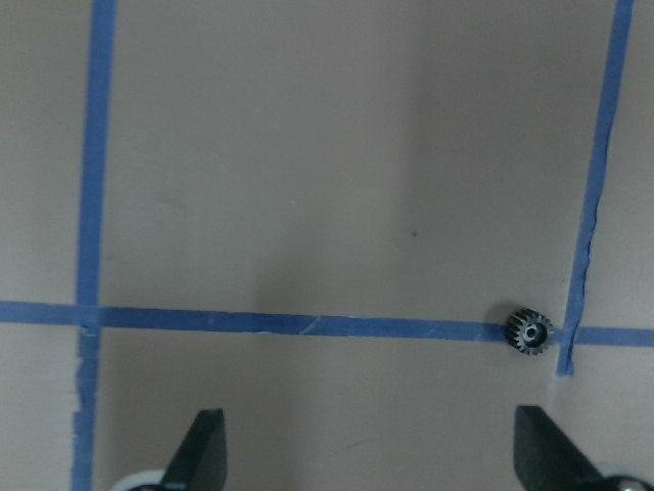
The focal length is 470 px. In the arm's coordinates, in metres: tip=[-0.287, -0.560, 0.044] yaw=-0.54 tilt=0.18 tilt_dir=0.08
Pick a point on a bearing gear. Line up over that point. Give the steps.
Bearing gear: pixel (529, 329)
Going straight down, the gripper lands at: (340, 374)
Error right in the image ~ 0.090 m
Error up in the image ~ 0.017 m
Image right, in the arm's axes = (cos(yaw), sin(yaw)) = (cos(-0.54), sin(-0.54)) = (0.858, -0.514)
Image up, in the arm's axes = (-sin(yaw), cos(yaw)) = (0.514, 0.858)
Move = error right * image right + error up * image up = 0.090 * (0.858, -0.514) + 0.017 * (0.514, 0.858) = (0.086, -0.032) m
New position = tip + move = (-0.287, -0.560) + (0.086, -0.032) = (-0.201, -0.592) m
Length of the move = sqrt(0.086**2 + (-0.032)**2) = 0.092 m
Lined up already (within 0.02 m)? 0.092 >= 0.02, so no
